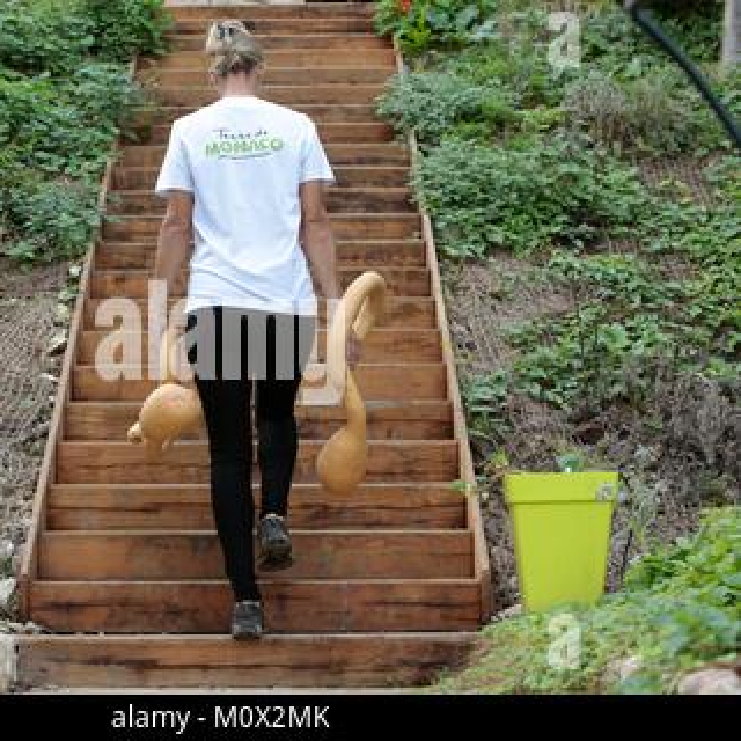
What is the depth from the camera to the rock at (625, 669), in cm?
441.0
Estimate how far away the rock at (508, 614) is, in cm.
643.8
